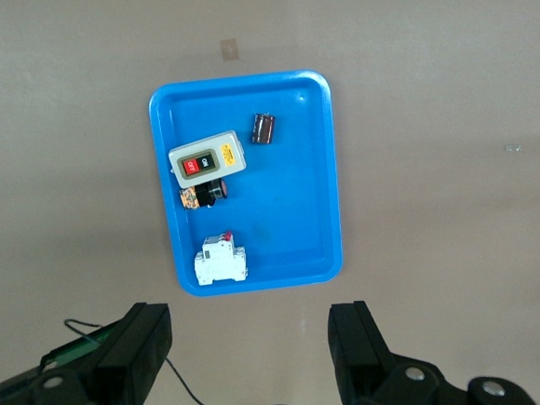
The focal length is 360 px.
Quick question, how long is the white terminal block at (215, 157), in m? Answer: 0.10 meters.
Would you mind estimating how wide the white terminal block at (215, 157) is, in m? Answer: 0.06 meters.
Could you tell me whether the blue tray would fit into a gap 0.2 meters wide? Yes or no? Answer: No.
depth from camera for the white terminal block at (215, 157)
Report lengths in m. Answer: 0.51 meters.
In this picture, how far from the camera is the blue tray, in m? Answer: 0.59 meters.
